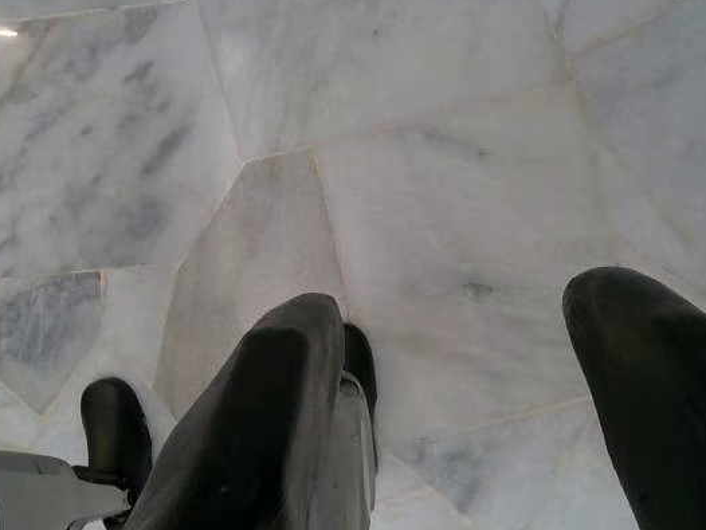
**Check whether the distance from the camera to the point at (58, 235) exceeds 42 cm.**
Yes.

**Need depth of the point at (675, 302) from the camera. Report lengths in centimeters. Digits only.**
7.9

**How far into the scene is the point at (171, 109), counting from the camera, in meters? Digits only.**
0.666

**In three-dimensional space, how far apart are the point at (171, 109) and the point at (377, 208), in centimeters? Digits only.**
28.0

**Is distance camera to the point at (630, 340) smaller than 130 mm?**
Yes.

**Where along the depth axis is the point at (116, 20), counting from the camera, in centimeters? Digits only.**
66.8

